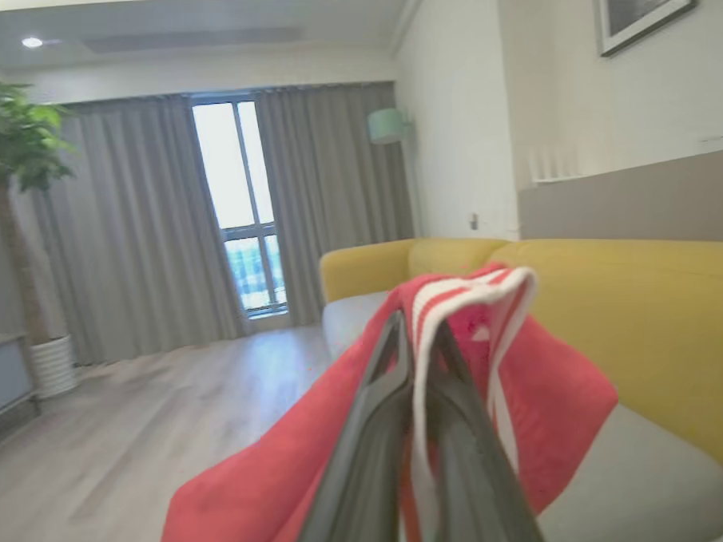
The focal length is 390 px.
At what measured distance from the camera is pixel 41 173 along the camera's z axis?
8.573 feet

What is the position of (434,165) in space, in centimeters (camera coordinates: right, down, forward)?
(54.2, -78.3, 289.4)

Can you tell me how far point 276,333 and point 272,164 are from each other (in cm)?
146.3

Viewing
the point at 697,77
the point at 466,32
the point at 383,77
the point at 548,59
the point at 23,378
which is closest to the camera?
the point at 697,77

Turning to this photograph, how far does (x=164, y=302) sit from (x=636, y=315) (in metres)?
3.539

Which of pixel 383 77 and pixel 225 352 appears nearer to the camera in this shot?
pixel 225 352

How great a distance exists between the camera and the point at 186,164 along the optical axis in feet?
11.456

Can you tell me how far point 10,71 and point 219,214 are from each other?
179.1 cm

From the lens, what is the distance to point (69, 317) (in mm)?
3376

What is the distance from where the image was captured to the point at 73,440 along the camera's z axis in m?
1.979

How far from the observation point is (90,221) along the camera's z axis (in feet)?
11.098

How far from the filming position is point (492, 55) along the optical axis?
184.3cm

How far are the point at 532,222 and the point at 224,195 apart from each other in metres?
2.800

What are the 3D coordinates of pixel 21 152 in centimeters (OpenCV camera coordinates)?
(-202.2, -71.0, 255.7)

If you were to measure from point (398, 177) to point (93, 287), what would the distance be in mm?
2722

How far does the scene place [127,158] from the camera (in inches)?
134.37

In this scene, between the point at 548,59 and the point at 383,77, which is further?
the point at 383,77

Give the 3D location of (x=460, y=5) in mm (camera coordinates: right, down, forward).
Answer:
(535, -1438, 2102)

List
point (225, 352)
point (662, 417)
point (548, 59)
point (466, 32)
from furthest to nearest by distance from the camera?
point (225, 352) → point (466, 32) → point (548, 59) → point (662, 417)

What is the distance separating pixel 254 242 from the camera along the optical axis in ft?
12.170

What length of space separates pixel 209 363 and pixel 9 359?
3.523 feet

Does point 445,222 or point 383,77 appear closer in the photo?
point 445,222

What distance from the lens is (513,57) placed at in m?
1.752
